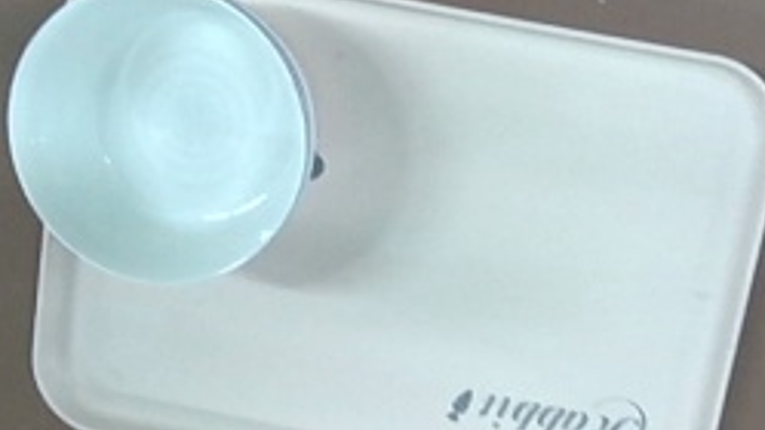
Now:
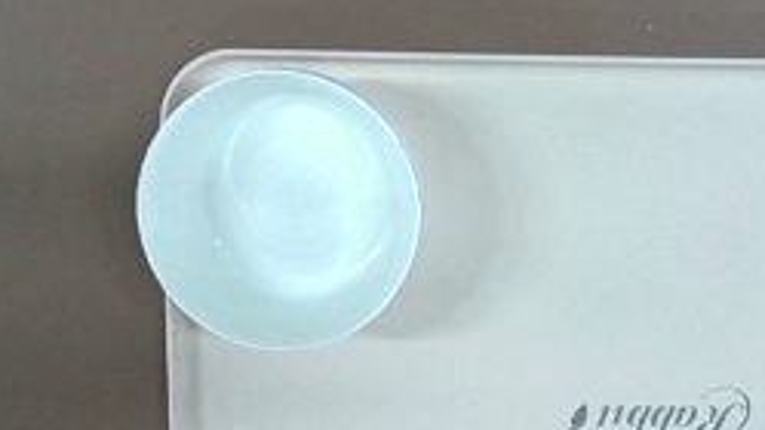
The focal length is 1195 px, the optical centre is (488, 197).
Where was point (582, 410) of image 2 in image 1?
[466, 395]
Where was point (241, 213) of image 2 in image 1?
[131, 127]
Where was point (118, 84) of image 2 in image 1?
out of view
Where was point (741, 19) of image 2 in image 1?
[702, 8]
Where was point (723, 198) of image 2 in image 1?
[651, 198]
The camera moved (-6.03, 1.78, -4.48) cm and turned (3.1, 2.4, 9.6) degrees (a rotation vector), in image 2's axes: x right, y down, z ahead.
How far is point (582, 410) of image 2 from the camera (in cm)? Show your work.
Match in image 1: (466, 395)
Lens distortion: small
Corrected for the turn = (466, 395) rotated by (-3.1, -2.4, -9.6) degrees = (455, 467)
Parallax in x = 455 - 582 = -127 px
Pixels from centre = 455 - 488 = -33 px
Depth = (focal length · move right - pixels from centre · move ahead) / parallax = (1195 · (-6.03) - (-33) · (-4.48)) / (-127) = (-7205.85 - 147.84) / (-127) = -7353.69 / (-127) = 57.9 cm
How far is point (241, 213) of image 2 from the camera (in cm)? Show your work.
Match in image 1: (131, 127)
Lens distortion: small
Corrected for the turn = (131, 127) rotated by (-3.1, -2.4, -9.6) degrees = (75, 256)
Parallax in x = 75 - 241 = -166 px
Pixels from centre = 75 - 488 = -413 px
Depth = (focal length · move right - pixels from centre · move ahead) / parallax = (1195 · (-6.03) - (-413) · (-4.48)) / (-166) = (-7205.85 - 1850.24) / (-166) = -9056.09 / (-166) = 54.6 cm
